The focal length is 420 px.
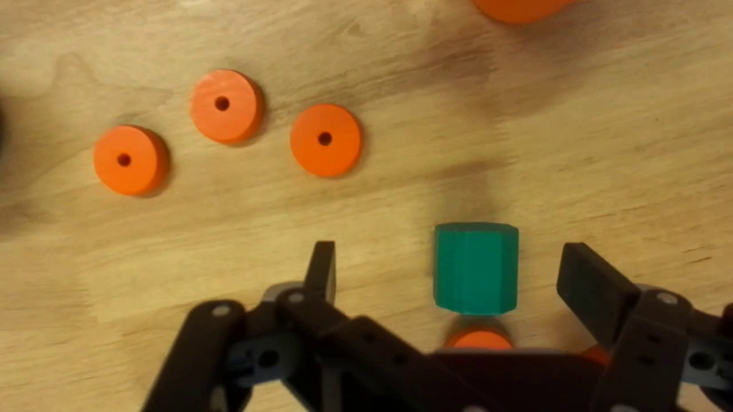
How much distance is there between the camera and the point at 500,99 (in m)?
0.216

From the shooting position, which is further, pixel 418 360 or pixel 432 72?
pixel 432 72

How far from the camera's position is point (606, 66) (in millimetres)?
212

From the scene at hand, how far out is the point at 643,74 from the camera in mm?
211

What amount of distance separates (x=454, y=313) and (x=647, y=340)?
14.0cm

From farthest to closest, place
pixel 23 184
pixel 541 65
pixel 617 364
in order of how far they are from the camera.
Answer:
pixel 23 184 → pixel 541 65 → pixel 617 364

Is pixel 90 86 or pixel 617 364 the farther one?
pixel 90 86

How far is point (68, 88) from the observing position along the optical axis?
0.228m

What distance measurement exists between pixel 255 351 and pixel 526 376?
6.7 cm

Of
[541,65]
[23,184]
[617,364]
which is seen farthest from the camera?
[23,184]

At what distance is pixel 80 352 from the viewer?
0.241 meters

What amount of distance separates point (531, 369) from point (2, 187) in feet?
0.931

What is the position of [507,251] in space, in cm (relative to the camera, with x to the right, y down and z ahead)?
(6.1, 1.9, 18.6)

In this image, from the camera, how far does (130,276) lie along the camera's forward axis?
235 millimetres

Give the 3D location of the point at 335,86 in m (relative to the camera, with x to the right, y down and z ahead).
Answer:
(-0.017, -0.064, 0.220)

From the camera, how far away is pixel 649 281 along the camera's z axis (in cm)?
21.9

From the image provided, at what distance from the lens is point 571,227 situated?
21.9 cm

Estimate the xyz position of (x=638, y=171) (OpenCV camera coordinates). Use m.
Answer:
(0.138, -0.019, 0.215)

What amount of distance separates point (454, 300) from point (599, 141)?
0.112m

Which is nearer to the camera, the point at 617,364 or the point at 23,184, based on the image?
the point at 617,364

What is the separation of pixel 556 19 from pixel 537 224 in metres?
0.104

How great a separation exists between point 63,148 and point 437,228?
0.207m

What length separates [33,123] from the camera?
0.758ft
